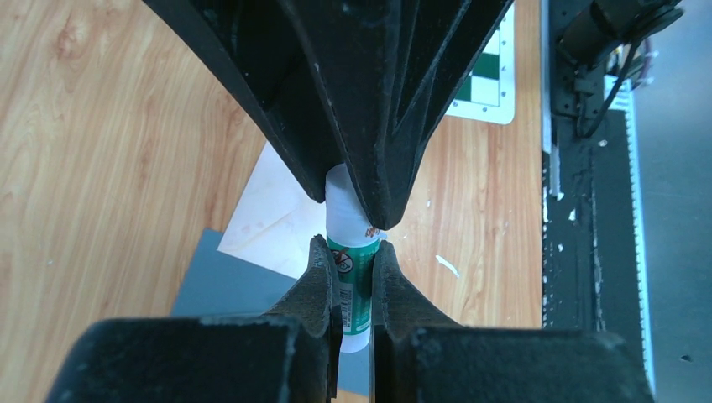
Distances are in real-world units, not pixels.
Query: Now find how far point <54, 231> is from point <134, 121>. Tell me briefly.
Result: Roughly 5.2 inches in a straight line.
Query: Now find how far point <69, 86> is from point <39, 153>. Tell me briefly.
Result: Roughly 3.0 inches in a straight line.
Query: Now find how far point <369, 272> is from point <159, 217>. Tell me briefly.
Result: Roughly 12.9 inches in a straight line.
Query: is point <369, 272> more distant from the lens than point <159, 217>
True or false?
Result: False
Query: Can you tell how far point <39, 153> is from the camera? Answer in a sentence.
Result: It's roughly 14.2 inches from the lens.
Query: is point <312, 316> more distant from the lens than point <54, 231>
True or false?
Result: False
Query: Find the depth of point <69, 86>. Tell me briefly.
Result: About 14.9 inches from the camera.
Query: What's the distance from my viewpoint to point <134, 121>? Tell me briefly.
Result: Roughly 15.0 inches from the viewpoint.
